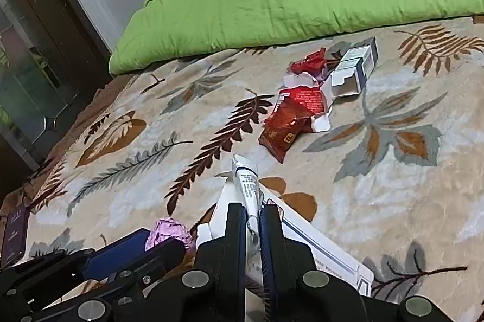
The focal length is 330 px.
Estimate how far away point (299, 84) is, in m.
0.451
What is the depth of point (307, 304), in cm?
7.3
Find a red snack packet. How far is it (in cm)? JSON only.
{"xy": [290, 117], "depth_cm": 37.9}
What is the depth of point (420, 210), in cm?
24.8
